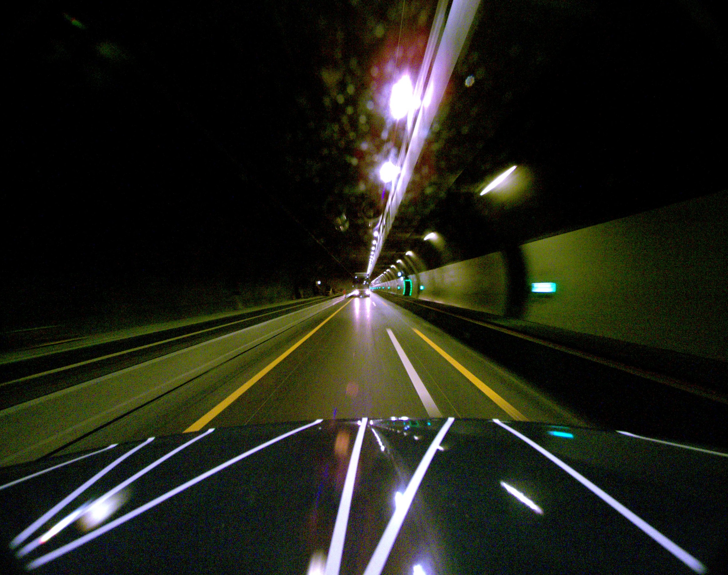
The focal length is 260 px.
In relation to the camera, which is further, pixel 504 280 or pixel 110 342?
pixel 504 280

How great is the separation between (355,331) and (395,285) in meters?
46.3

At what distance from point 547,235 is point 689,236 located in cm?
356

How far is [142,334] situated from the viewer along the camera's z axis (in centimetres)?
1022

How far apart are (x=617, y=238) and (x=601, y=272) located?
1.00m

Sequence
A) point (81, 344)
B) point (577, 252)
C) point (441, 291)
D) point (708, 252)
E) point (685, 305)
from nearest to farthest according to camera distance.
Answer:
point (708, 252)
point (685, 305)
point (577, 252)
point (81, 344)
point (441, 291)

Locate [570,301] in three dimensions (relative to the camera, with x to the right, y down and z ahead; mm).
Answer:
(6369, 334, 7929)

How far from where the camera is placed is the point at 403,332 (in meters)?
9.36

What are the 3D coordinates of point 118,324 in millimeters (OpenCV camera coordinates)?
(-10181, 1410, 10525)

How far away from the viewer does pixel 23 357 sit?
22.5 feet

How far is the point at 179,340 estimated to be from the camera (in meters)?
8.93

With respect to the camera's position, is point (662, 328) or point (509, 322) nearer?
point (662, 328)

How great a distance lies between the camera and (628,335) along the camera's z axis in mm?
6042

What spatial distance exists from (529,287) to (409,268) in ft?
76.7

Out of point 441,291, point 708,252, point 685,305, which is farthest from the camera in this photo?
point 441,291

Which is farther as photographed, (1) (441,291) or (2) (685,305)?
(1) (441,291)

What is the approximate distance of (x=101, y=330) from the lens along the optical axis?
992 centimetres

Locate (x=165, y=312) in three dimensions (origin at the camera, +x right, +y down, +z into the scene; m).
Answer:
(-10.32, 1.15, 13.17)

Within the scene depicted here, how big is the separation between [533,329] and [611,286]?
2.88 m

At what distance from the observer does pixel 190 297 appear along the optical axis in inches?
597

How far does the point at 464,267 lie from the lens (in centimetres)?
1616

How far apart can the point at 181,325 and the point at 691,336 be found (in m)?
17.0

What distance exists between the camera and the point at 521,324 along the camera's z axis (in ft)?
33.2
